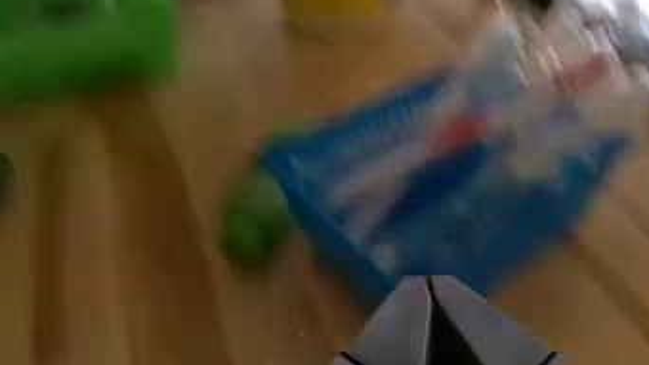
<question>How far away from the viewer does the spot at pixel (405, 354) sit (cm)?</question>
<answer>around 7.3 centimetres</answer>
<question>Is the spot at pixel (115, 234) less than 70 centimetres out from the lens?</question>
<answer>yes</answer>
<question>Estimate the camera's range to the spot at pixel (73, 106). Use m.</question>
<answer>around 0.460 metres</answer>
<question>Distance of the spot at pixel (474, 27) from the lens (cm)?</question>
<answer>around 50.1 centimetres</answer>
